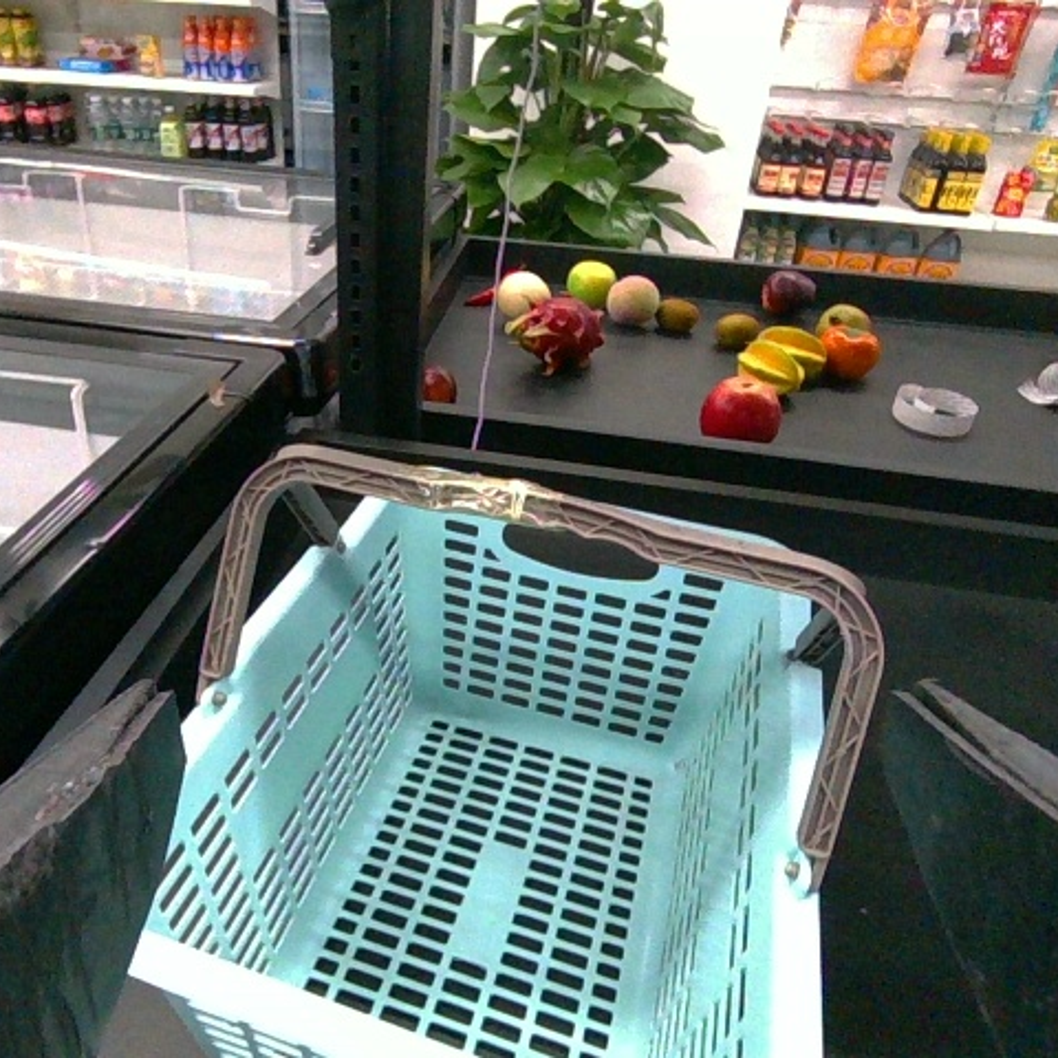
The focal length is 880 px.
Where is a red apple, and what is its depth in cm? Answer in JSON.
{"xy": [743, 406], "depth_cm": 110.0}
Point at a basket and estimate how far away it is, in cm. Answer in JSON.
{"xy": [490, 821], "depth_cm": 60.5}
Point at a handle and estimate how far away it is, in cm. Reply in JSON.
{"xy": [303, 468], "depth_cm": 42.2}
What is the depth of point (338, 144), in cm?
79.5
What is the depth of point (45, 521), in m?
0.631
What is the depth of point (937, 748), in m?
0.091
